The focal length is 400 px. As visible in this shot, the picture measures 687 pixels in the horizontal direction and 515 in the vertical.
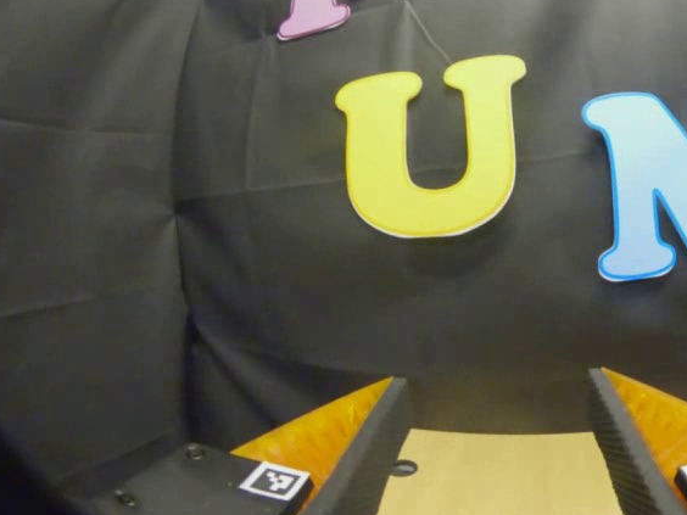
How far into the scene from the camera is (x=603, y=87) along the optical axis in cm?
42.4

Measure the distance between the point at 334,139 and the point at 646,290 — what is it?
1.930 feet

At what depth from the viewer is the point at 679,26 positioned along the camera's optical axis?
1.057ft

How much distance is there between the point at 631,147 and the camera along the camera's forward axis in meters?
0.413

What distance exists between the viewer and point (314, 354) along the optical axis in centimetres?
76.8

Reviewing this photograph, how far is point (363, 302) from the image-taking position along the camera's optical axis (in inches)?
27.15

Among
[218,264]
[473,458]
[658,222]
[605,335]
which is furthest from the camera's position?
[218,264]

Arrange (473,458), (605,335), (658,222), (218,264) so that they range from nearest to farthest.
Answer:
(658,222) → (605,335) → (473,458) → (218,264)

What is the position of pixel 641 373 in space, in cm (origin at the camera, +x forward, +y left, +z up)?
(48.1, -46.1, -24.4)

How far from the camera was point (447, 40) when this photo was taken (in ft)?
1.757

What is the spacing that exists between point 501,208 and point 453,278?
0.487 feet

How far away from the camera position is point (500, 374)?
60.9 cm

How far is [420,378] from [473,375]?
0.315 feet

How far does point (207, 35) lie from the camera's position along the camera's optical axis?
2.556ft

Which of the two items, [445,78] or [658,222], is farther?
[445,78]

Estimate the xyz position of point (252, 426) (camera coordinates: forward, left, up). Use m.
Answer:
(0.906, 0.273, -0.483)

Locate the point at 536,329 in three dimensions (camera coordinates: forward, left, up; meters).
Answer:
(0.561, -0.299, -0.140)

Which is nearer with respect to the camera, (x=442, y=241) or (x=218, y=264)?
(x=442, y=241)

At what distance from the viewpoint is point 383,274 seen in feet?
2.168

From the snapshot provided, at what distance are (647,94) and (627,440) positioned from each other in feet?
1.873

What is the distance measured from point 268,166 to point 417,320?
0.425 metres

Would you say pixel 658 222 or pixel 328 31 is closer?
pixel 658 222

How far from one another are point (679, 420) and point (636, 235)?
0.488 m
